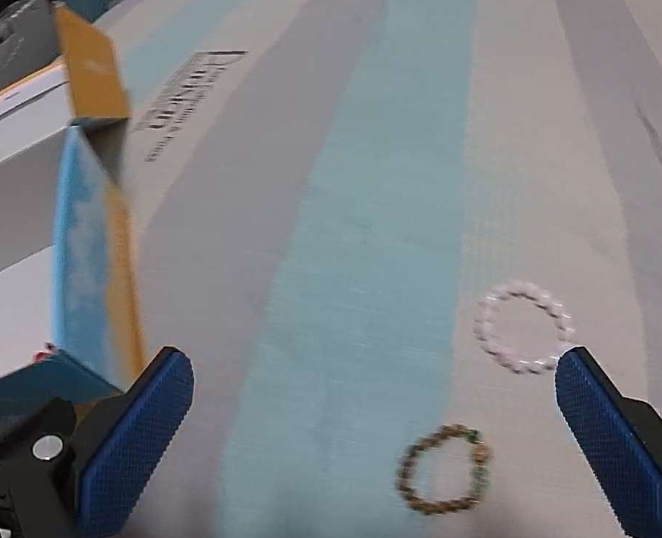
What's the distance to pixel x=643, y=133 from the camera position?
39.1 cm
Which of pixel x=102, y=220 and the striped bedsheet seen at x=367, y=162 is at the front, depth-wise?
Pixel x=102, y=220
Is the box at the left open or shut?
Open
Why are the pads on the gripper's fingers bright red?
The pads on the gripper's fingers are blue, not red.
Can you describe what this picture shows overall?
A gripper with two blue-padded fingers is held over a striped cloth in grey, cream and light blue-green. Two beaded bracelets lie on the cloth towards the right, one pale and one brownish with some green beads. Part of a colourful box is visible along the left side.
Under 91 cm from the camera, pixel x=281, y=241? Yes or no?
Yes
